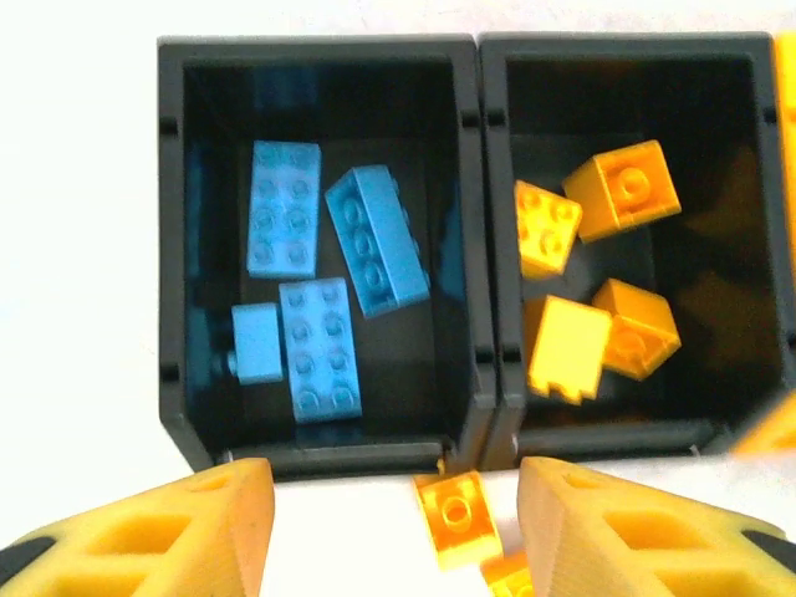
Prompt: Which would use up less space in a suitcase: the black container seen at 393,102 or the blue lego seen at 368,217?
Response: the blue lego

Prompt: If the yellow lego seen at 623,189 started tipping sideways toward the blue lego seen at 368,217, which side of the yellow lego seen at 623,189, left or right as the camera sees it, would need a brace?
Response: left

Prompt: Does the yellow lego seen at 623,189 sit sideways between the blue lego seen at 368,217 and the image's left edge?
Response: no

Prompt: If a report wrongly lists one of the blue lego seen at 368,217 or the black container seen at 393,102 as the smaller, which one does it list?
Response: the black container

